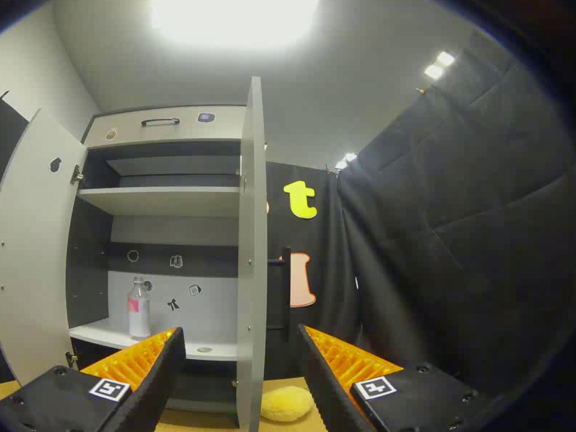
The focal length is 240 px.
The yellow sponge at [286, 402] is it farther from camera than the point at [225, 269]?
No.
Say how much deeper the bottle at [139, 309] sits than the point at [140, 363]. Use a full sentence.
Depth-wise, the bottle at [139, 309] exceeds the point at [140, 363] by 14.1 inches.
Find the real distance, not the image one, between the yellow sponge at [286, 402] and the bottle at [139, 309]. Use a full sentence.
The direct distance between the yellow sponge at [286, 402] and the bottle at [139, 309] works out to 21.1 inches.
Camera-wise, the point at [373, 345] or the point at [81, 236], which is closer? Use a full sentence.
Between the point at [373, 345] and the point at [81, 236], the one that comes first in depth is the point at [81, 236].
